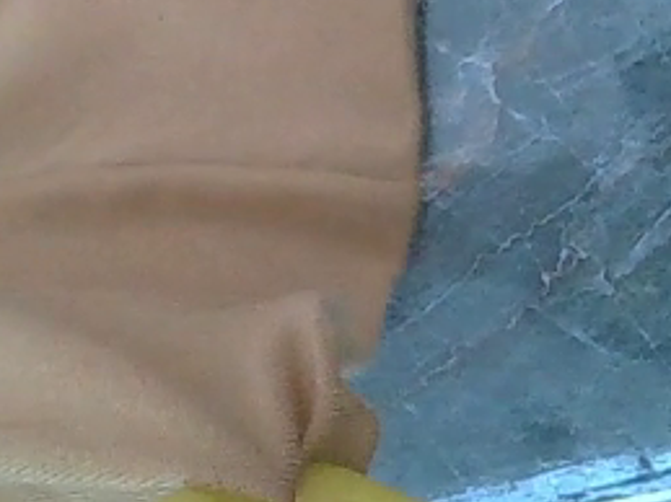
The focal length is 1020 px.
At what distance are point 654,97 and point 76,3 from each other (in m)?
0.13

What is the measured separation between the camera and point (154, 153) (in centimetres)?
22.7

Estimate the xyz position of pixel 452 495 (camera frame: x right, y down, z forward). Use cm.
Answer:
(2.5, 5.3, 23.1)

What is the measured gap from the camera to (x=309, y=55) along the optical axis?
0.22 m

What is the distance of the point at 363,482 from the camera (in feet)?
0.29

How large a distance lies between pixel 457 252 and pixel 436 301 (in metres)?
0.01

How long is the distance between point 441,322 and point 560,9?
72 mm

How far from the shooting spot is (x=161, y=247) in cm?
22.3

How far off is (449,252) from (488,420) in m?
0.04

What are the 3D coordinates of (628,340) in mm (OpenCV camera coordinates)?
(60, 18, 213)

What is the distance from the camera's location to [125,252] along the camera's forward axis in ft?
0.73

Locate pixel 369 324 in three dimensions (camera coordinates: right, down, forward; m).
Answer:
(0.007, 0.016, 0.228)

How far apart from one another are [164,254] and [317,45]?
5.6 cm

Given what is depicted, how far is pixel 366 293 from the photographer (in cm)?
22.5

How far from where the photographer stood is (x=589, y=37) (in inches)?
8.08

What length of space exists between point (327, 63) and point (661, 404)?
99 mm

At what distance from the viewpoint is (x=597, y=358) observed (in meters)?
0.22

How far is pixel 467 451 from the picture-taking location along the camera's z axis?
0.23 m
